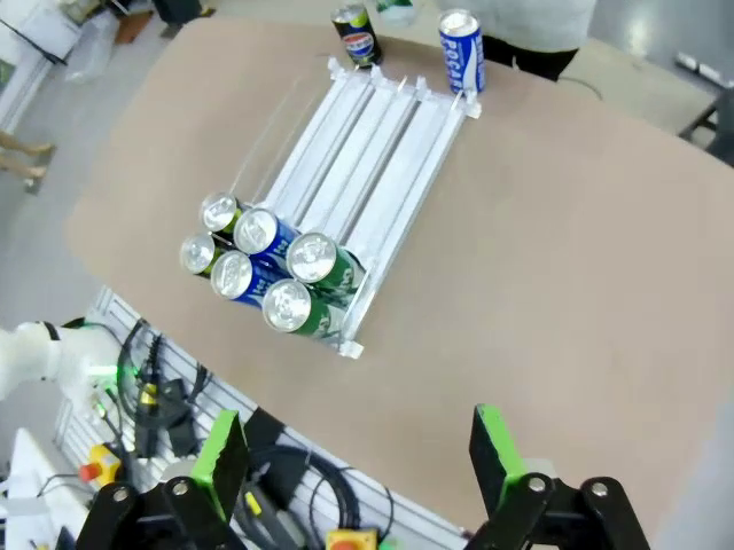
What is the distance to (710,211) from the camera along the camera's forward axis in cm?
42.4

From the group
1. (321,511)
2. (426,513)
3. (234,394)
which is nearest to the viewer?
(426,513)

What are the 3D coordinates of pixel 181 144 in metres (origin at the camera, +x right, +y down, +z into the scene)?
(-0.339, -0.254, 0.676)

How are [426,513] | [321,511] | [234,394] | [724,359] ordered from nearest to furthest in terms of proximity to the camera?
[724,359] → [426,513] → [321,511] → [234,394]

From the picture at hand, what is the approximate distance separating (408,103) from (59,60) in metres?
3.807

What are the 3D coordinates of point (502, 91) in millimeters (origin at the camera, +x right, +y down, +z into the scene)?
(193, -278, 532)

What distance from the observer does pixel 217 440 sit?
0.369ft

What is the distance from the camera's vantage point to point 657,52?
1.337 m

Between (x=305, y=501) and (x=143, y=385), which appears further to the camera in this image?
(x=143, y=385)

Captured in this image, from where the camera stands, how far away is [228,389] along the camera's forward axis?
28.40 inches

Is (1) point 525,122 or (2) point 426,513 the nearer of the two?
(1) point 525,122

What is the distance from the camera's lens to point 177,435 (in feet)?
2.337

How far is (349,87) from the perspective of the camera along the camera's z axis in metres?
0.591

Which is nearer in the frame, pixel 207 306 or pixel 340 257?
pixel 340 257

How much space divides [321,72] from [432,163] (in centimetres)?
26.3

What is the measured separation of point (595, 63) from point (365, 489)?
5.850 ft

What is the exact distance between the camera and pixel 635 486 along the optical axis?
392mm

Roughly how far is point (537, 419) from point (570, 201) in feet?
0.899

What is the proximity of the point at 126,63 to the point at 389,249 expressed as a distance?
2.837 m

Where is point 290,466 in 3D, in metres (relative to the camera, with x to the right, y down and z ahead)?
(-0.131, 0.307, 0.650)

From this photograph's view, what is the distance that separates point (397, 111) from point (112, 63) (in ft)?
9.590

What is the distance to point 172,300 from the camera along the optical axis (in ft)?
2.010

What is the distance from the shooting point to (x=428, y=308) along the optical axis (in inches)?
19.85
